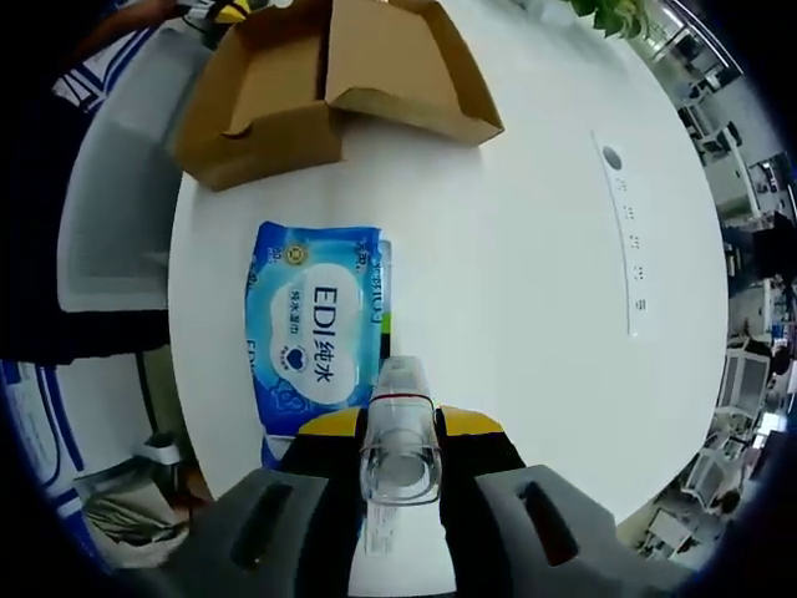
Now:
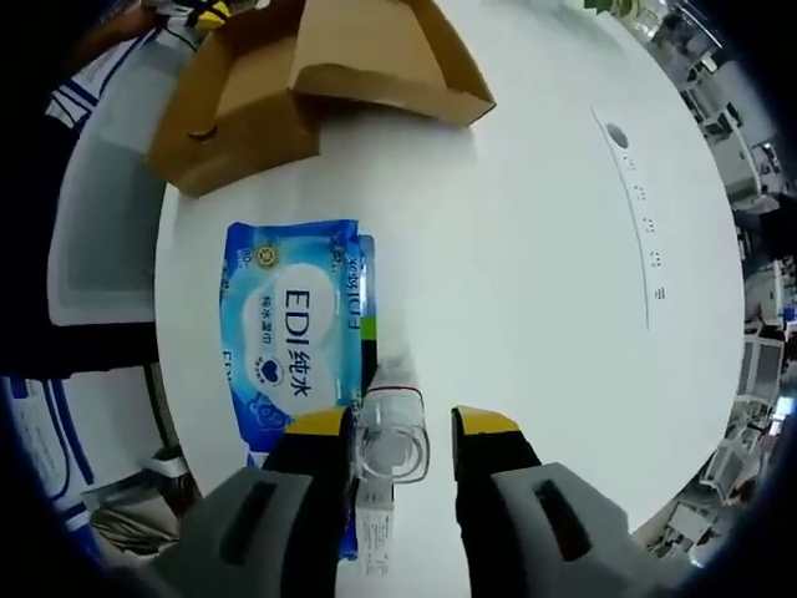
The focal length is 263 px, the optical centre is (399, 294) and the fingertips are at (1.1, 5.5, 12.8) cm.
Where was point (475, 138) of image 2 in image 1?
[483, 156]
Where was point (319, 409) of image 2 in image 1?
[338, 399]
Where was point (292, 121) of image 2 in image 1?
[324, 130]
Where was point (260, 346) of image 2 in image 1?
[287, 336]
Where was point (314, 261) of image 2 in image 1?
[340, 261]
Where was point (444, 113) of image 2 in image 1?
[458, 134]
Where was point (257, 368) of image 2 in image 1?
[282, 356]
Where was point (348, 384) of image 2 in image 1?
[367, 371]
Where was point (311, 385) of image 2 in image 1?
[334, 372]
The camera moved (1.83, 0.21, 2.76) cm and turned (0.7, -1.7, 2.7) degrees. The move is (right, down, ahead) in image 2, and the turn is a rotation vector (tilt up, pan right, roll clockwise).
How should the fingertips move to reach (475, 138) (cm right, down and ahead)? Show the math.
Match in image 1: (483, 156)
Lens distortion: too large to triangulate
Depth by eye: about 21.2 cm
Right of the camera: about 7.2 cm
Down from the camera: about -14.9 cm
From the fingertips = (right, down, depth) - fingertips = (7.2, -14.9, 21.2) - (1.1, 5.5, 12.8) = (6.1, -20.4, 8.4) cm
Would closing now pinch that exact spot? no
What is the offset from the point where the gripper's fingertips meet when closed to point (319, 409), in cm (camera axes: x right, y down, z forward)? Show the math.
Match in image 1: (338, 399)
Lens distortion: too large to triangulate
Depth by eye: about 16.5 cm
Right of the camera: about -5.6 cm
Down from the camera: about 8.0 cm
From the fingertips = (right, down, depth) - fingertips = (-5.6, 8.0, 16.5) - (1.1, 5.5, 12.8) = (-6.7, 2.5, 3.7) cm
Would closing now pinch that exact spot? no
